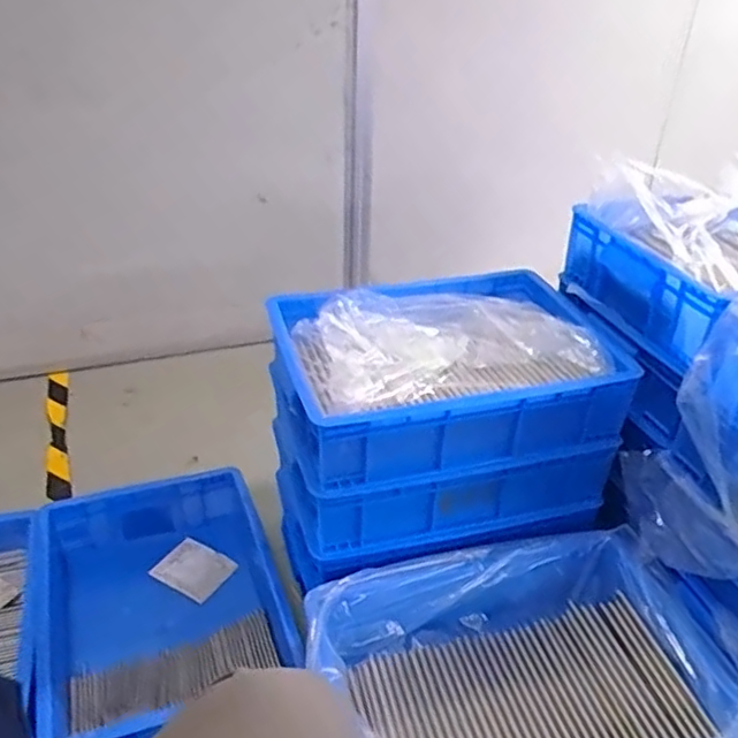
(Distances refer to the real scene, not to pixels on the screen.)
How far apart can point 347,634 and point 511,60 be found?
1.574m

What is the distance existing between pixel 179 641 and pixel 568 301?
30.49 inches

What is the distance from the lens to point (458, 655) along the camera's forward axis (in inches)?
32.16

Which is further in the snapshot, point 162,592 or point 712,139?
point 712,139

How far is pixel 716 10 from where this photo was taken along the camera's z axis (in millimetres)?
1817

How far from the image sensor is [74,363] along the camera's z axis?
1.520m

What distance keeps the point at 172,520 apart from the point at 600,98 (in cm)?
160.6

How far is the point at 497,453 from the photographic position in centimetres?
85.4

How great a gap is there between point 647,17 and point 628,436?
4.600ft

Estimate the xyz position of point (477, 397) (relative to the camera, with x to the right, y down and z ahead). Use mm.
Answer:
(121, 34, 791)

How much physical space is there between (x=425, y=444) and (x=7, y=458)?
119.9 centimetres

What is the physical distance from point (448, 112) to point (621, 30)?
465 mm

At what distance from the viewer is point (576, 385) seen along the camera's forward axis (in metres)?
0.825

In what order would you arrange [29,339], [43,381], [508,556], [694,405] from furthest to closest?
[43,381], [29,339], [508,556], [694,405]

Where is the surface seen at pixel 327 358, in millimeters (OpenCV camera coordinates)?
(-52, -11, 879)

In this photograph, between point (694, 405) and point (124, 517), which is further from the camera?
point (124, 517)

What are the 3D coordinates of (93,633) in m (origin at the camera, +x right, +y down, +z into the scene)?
(-0.409, 0.395, 1.013)

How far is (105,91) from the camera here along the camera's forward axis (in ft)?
2.283

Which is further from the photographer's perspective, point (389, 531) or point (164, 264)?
point (164, 264)

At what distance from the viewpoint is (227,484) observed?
3.683 ft

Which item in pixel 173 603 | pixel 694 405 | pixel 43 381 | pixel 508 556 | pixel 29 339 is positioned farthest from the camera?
pixel 43 381

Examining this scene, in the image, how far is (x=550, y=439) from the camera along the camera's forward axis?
0.882 metres

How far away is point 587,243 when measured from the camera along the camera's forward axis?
39.61 inches
